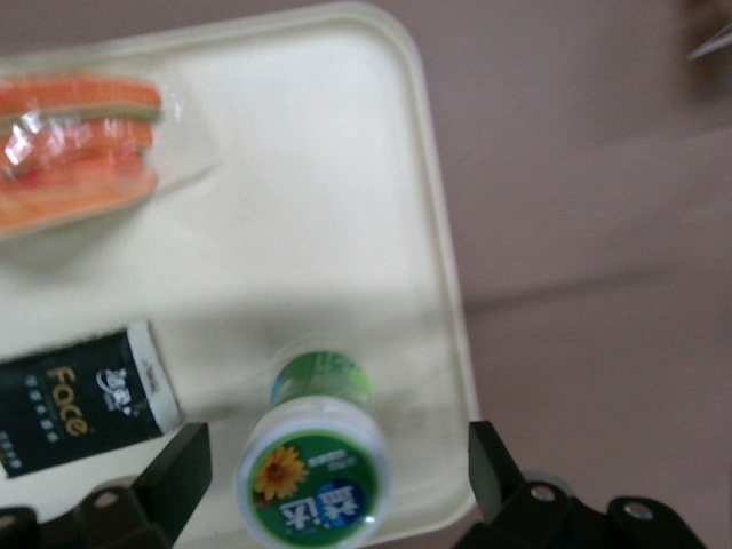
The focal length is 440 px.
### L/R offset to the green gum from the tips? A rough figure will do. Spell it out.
one centimetre to the left

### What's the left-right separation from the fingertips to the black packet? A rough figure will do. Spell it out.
twelve centimetres to the left

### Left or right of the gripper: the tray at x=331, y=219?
left

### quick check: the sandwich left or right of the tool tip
left

